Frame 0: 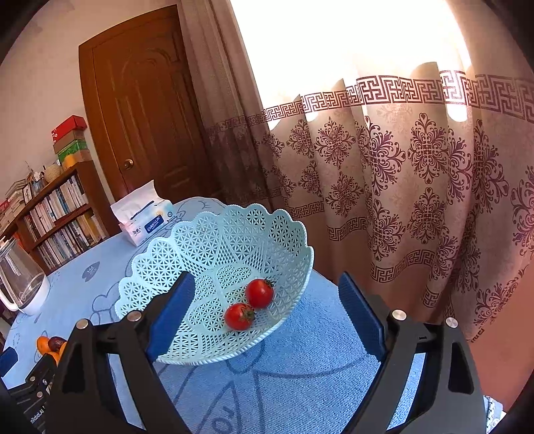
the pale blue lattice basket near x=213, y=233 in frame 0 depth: 287 mm
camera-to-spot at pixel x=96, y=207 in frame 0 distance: 955 mm
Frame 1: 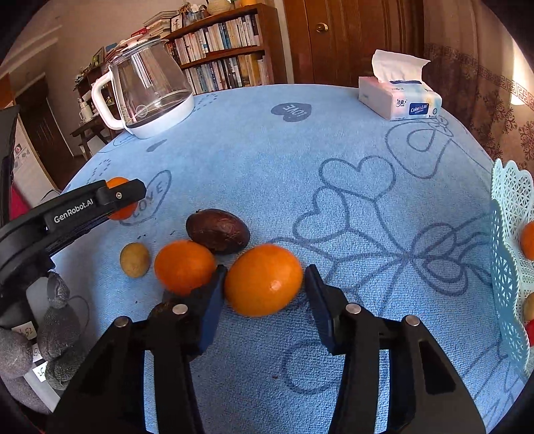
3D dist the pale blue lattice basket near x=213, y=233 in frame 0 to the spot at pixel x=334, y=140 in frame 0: 420 mm
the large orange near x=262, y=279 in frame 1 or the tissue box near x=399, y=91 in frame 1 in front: The large orange
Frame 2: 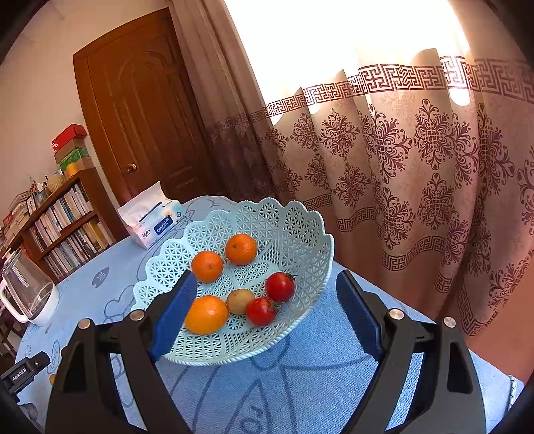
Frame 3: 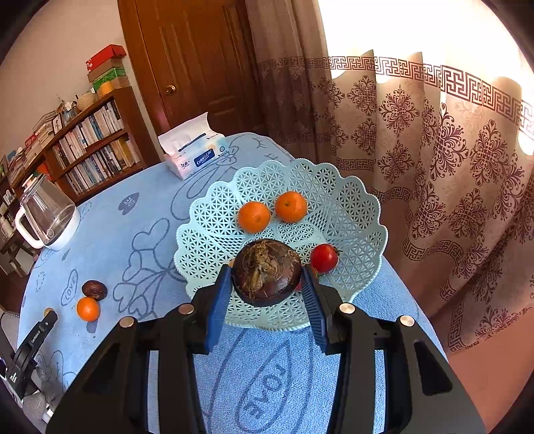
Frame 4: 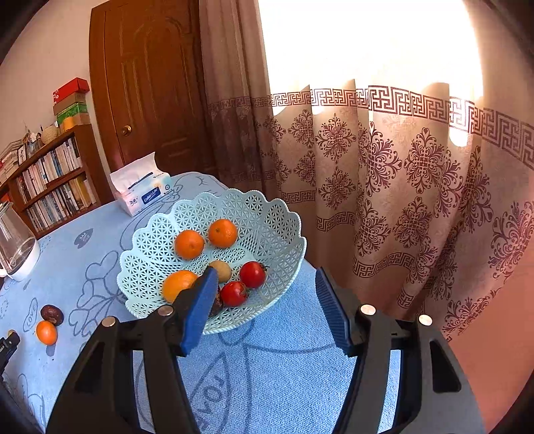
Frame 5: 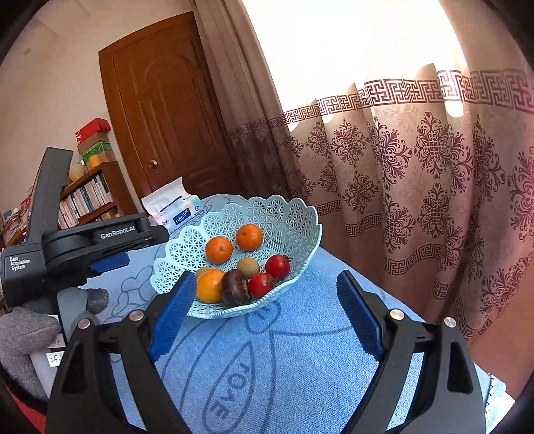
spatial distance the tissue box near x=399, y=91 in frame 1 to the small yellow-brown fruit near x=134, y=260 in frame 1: 367 mm
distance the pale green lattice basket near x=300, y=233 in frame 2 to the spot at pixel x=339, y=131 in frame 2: 412 mm
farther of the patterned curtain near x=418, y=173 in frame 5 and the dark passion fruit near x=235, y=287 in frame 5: The patterned curtain
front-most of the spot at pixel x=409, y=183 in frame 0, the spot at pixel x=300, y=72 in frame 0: The spot at pixel x=409, y=183 in frame 0
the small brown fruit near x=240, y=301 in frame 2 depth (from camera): 179 mm
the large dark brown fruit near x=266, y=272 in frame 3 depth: 107 mm
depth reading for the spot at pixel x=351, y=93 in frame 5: 478 mm
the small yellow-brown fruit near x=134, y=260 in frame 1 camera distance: 132 mm
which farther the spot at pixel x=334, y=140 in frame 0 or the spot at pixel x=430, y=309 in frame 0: The spot at pixel x=334, y=140 in frame 0
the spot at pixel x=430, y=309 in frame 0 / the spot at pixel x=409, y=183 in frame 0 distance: 283 mm
